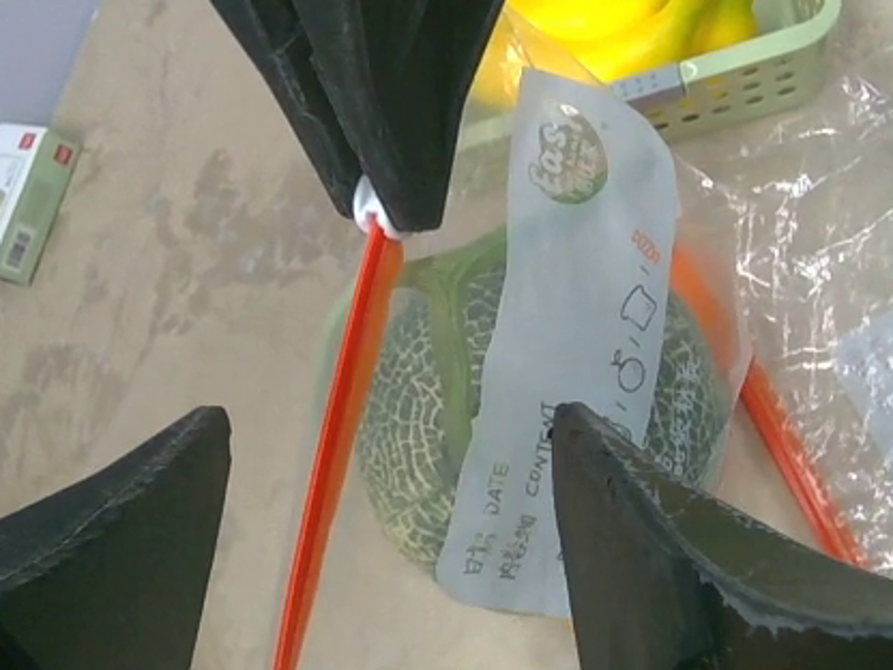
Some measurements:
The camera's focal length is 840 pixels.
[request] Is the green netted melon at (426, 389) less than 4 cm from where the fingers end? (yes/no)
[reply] no
